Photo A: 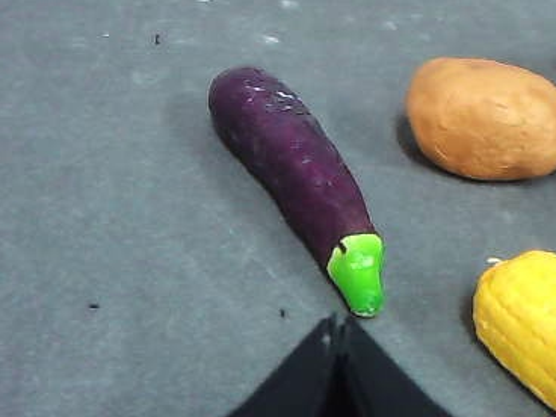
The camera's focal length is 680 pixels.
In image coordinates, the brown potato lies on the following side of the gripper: right.
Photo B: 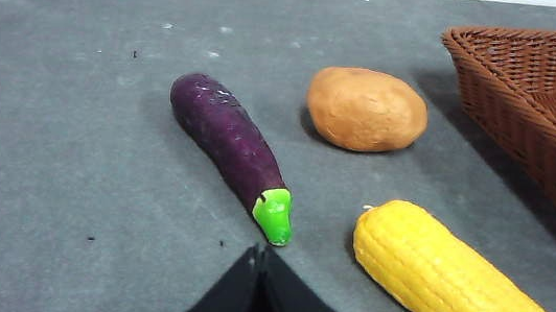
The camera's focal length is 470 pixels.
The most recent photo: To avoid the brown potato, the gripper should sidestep left.
